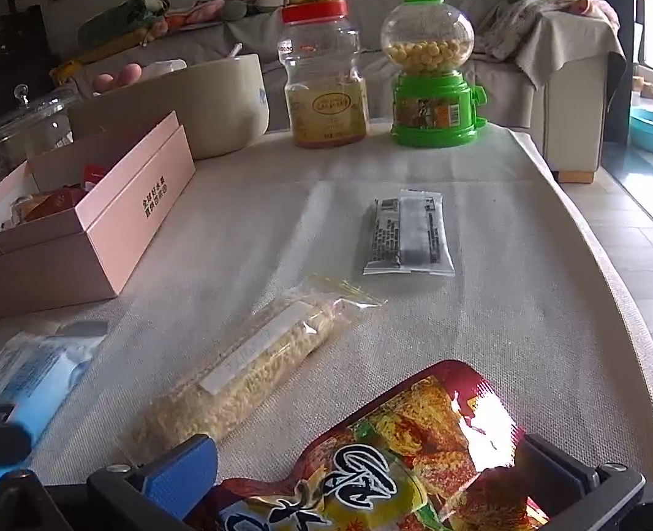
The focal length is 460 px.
Q: the depth at the spot at 639,286, in inches? Format: JSON
A: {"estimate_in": 38.4}
Q: In this picture, how far from the camera is the spot at 143,73, in inches? Format: JSON
A: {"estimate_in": 17.8}
Q: So how far away from us is the spot at 632,147 in this picture, in inches? Format: JSON
A: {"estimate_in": 72.8}
Q: Of the spot at 264,424 and the spot at 83,510, which sits deeper in the scene? Format: JSON
A: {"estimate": "spot at 264,424"}
Q: how far is the spot at 264,424 from the spot at 628,504 in real life
Answer in inches. Format: JSON
A: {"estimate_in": 5.4}
